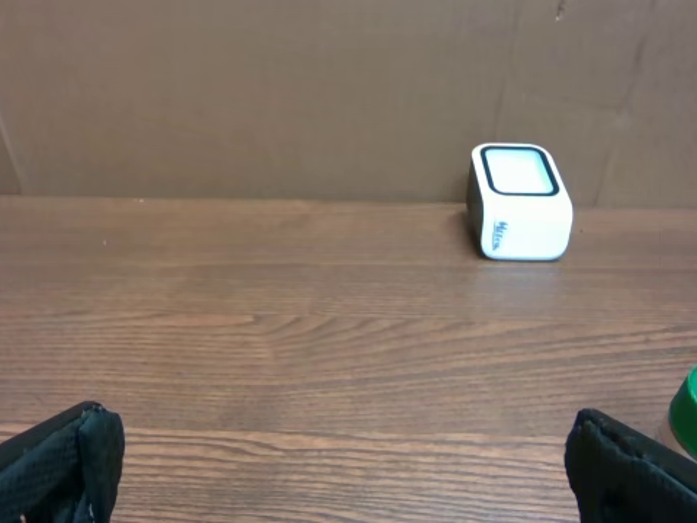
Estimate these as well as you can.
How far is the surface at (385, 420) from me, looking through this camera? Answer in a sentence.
The depth of the surface at (385, 420) is 12.3 in.
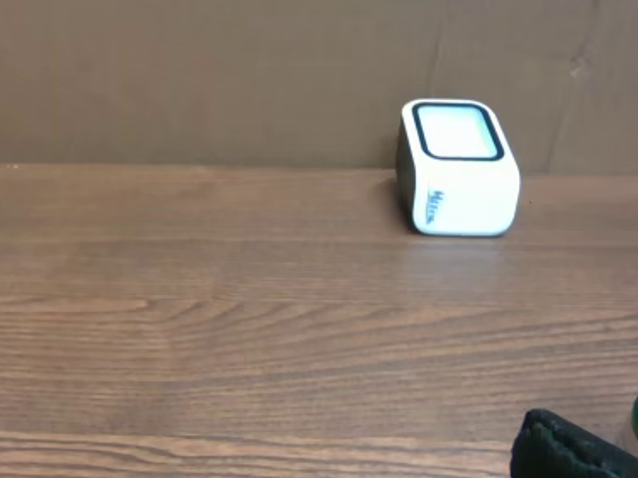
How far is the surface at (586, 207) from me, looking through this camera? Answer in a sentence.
The depth of the surface at (586, 207) is 23.1 in.
